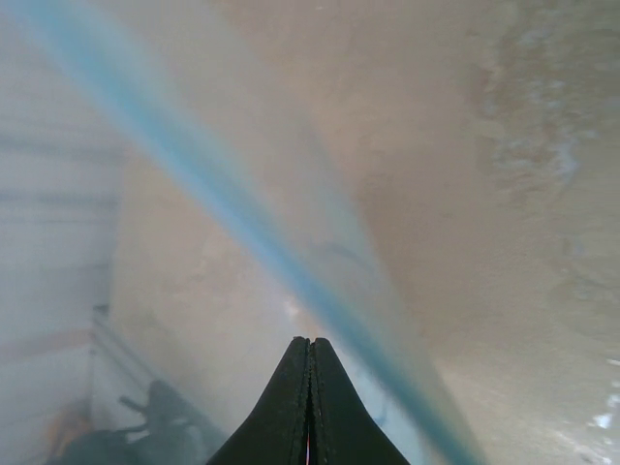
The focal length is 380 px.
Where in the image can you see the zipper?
(232, 218)

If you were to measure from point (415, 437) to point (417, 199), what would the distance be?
0.161m

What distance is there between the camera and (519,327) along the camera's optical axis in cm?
21.5

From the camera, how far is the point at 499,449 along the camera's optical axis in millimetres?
222

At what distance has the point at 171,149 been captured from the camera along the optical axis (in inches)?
18.22

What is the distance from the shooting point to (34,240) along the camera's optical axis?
0.542 m

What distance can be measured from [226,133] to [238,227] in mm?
99

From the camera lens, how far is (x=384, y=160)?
0.888 feet

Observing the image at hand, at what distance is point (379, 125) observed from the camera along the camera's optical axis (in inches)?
10.73

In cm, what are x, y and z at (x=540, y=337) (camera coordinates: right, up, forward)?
(12.8, -5.9, 20.9)

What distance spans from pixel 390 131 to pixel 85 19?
1.575ft

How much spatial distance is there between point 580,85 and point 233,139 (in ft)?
0.933

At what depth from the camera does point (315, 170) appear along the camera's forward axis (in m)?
0.312

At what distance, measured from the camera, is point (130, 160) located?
0.530m

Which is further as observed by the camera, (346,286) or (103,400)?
(103,400)

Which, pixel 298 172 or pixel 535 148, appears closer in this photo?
pixel 535 148

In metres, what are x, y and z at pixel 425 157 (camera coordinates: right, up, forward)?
(0.078, 0.048, 0.250)

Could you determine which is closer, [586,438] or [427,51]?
[586,438]
